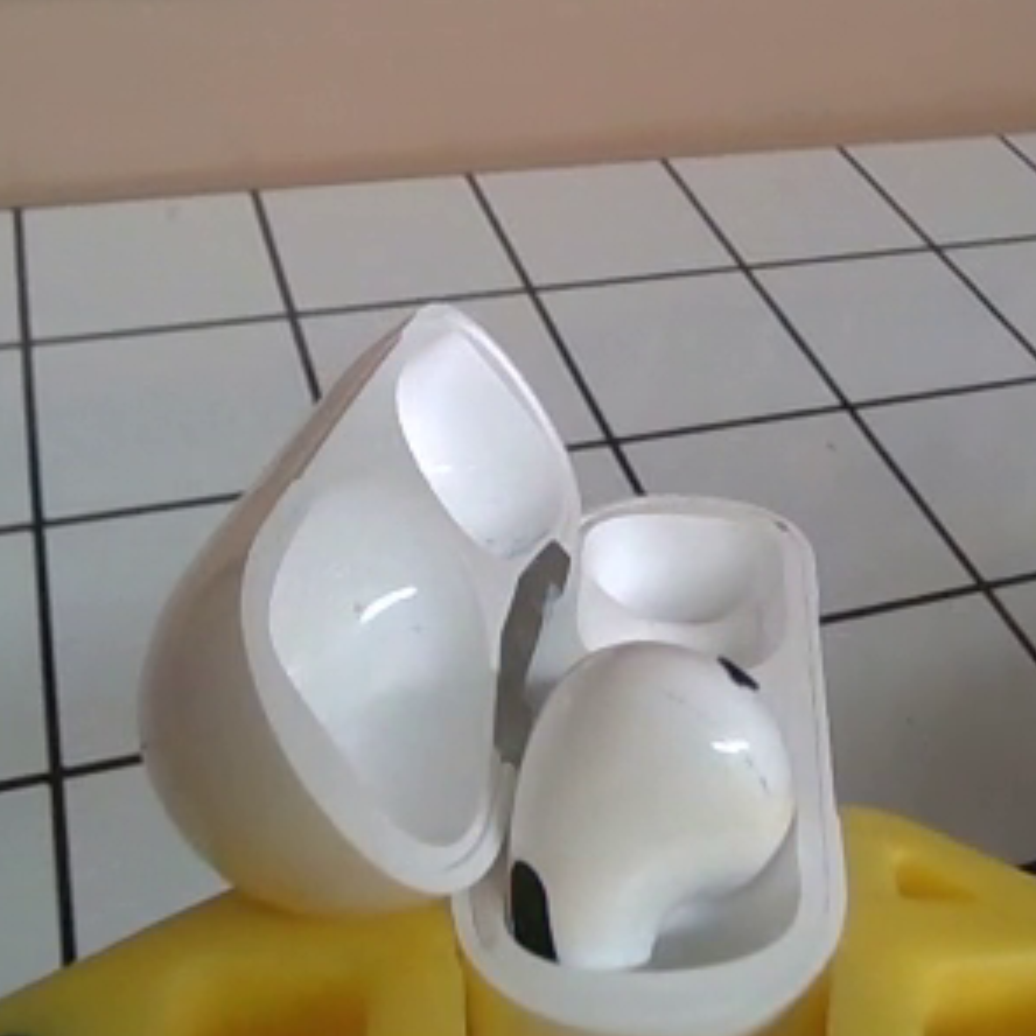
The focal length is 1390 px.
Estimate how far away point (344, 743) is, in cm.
7.1
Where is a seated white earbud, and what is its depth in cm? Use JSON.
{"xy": [656, 768], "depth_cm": 7.1}
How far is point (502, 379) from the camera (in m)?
0.11
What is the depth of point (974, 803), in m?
0.40
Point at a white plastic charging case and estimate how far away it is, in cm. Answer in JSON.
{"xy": [320, 663], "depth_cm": 7.3}
